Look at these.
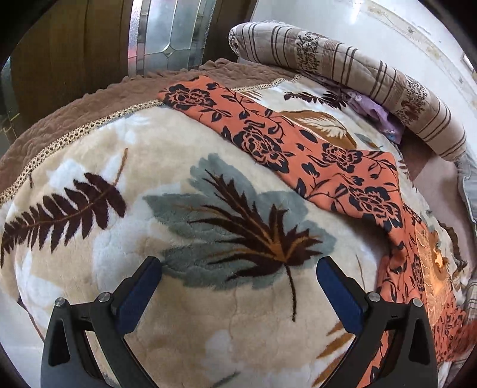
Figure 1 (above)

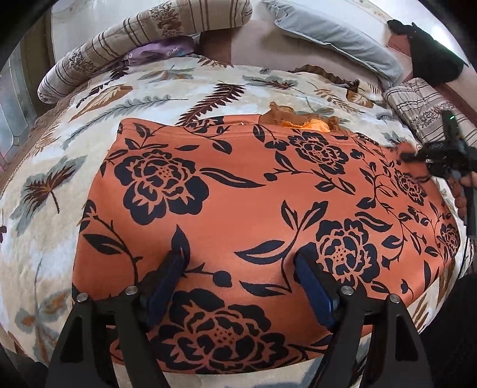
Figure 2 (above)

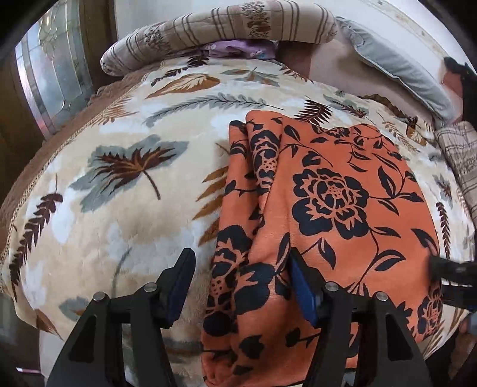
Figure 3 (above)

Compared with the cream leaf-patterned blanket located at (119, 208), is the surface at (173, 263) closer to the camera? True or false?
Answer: true
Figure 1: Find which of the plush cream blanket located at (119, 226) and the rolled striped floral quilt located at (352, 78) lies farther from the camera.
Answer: rolled striped floral quilt
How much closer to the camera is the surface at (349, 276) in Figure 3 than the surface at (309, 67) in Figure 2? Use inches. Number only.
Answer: 13.7
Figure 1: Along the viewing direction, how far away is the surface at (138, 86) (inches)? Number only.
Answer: 8.5
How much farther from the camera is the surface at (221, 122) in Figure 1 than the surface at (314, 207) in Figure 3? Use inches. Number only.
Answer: 3.1
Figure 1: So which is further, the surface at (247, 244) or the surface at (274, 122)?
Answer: surface at (274, 122)
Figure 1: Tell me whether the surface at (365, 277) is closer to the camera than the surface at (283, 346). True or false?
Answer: false
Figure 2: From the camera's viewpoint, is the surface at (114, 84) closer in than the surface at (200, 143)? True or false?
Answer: false
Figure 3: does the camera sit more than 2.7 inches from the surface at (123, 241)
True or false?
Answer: true
